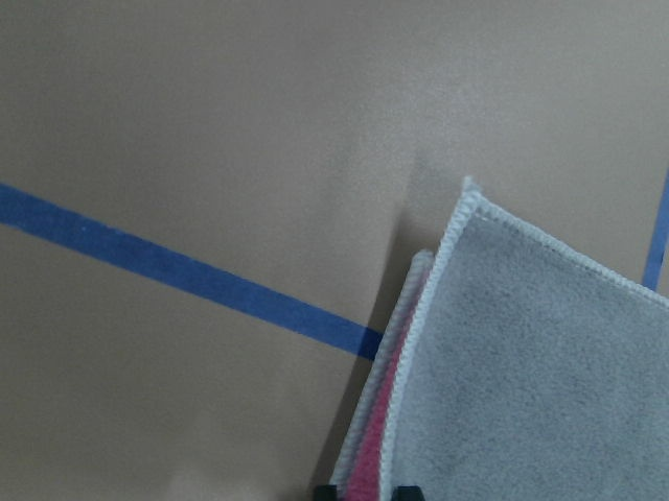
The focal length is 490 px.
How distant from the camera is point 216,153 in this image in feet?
0.51

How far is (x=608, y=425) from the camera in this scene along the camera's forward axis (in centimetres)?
20.3

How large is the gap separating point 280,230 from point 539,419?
12.7 cm

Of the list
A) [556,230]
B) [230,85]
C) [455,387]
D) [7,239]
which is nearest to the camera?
[7,239]

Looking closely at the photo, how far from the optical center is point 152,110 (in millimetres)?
148

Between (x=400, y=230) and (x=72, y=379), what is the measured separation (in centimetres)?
11.5

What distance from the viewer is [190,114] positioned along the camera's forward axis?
15.2 centimetres

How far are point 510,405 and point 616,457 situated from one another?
60 mm

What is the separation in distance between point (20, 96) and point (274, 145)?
73 millimetres

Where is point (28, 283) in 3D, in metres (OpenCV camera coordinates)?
(-0.086, 0.009, 0.136)

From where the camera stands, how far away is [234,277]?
0.509 ft

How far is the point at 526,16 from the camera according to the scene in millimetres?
199

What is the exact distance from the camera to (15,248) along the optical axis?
0.14 m

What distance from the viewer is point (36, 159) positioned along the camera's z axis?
137mm

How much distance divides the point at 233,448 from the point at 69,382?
5.3cm

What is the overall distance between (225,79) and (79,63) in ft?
0.14

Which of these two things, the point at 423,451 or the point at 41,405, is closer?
the point at 41,405

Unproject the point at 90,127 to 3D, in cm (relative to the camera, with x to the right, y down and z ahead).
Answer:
(-7.1, -3.7, 14.2)

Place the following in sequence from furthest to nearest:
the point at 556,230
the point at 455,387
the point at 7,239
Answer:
the point at 556,230 > the point at 455,387 > the point at 7,239

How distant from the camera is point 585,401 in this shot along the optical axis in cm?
20.0

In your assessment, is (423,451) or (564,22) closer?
(423,451)

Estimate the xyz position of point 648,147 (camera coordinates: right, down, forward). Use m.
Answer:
(0.144, -0.048, 0.222)

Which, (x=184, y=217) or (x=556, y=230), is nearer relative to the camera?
(x=184, y=217)
